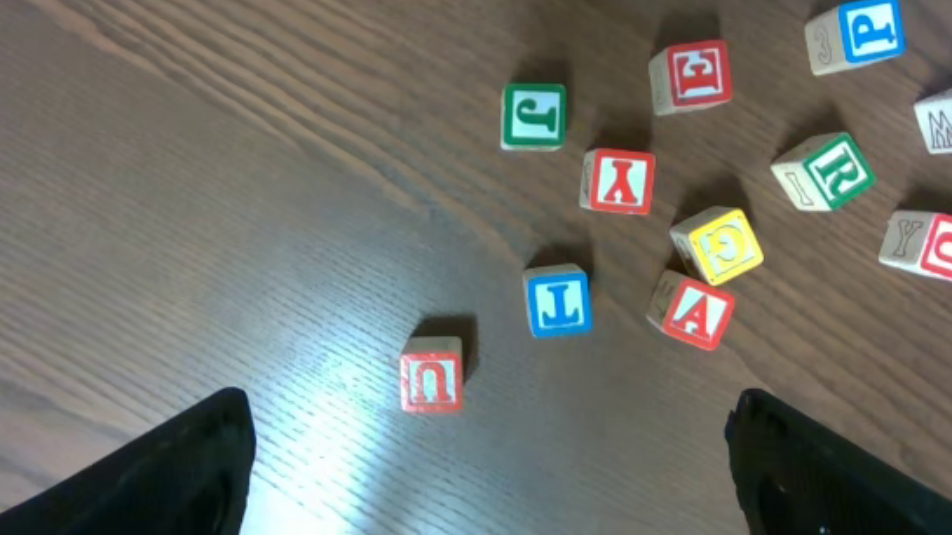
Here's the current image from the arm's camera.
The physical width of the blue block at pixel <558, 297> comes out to 0.030 m.
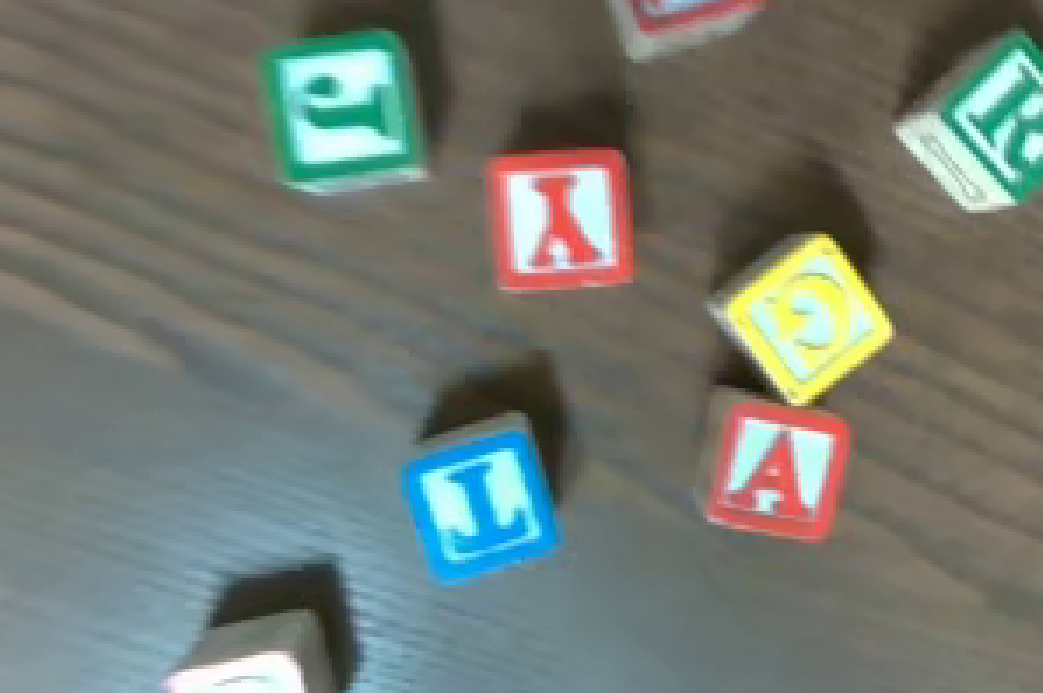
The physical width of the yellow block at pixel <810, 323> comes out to 0.030 m.
